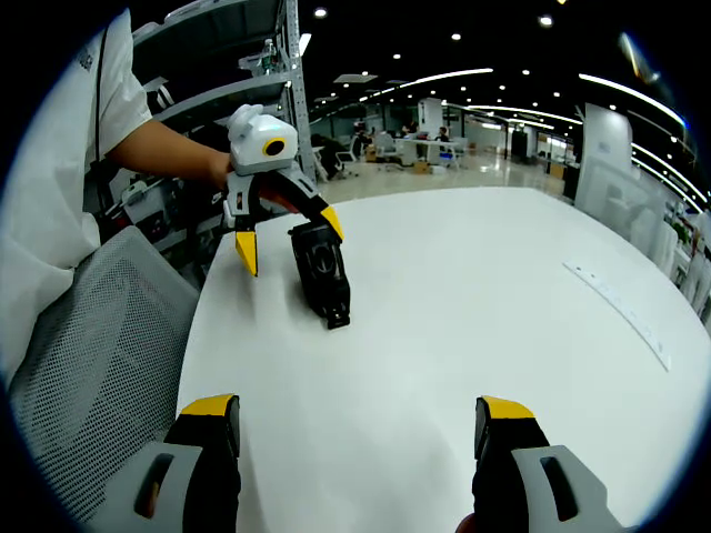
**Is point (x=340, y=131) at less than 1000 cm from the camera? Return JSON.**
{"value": true}

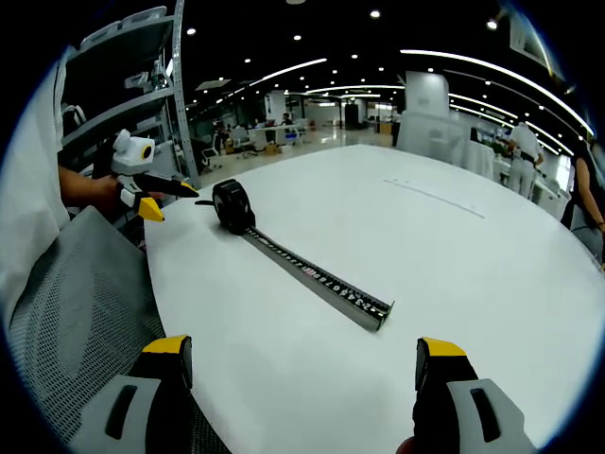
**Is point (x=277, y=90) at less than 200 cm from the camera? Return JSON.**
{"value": false}

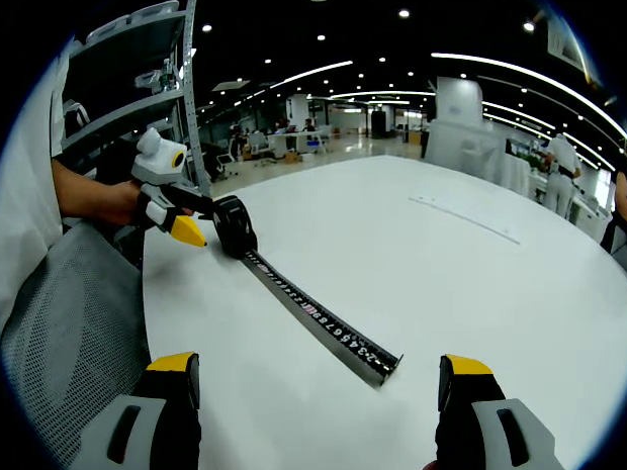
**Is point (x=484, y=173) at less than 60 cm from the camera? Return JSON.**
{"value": false}

